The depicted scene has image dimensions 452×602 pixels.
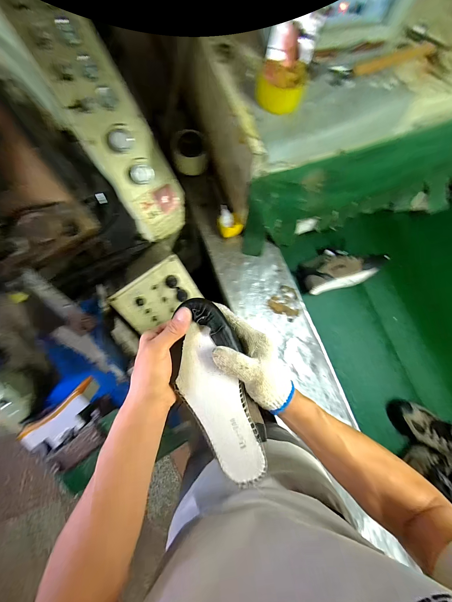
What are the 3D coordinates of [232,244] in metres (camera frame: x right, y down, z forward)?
(0.021, -0.194, 0.830)

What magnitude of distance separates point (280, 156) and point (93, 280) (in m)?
0.692

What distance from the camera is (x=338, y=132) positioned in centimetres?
55.1

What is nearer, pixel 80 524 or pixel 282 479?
pixel 80 524

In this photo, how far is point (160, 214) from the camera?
0.865 metres

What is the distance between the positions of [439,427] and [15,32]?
148.3 cm

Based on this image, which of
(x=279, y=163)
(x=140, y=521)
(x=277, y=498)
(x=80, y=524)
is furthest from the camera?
(x=279, y=163)

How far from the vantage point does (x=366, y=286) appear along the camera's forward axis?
86.4 centimetres

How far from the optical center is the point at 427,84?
1.783 ft

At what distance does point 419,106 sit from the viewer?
1.804 ft

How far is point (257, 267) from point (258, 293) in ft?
0.295

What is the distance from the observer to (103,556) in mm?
261

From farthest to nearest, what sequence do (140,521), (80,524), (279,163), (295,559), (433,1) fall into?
(433,1) → (279,163) → (140,521) → (80,524) → (295,559)

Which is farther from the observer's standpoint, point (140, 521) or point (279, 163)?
point (279, 163)

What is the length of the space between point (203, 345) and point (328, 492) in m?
0.341

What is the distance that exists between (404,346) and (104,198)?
1078mm

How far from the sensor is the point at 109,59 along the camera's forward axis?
2.176 ft

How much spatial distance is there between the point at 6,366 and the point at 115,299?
342 mm

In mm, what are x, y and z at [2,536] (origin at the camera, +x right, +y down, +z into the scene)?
(-1165, 1230, 1267)

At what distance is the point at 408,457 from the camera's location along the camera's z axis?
29.28 inches

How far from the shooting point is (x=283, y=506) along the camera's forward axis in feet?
1.118

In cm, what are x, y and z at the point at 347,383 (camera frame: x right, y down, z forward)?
(41.4, 28.0, 83.0)

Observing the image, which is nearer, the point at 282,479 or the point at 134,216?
the point at 282,479
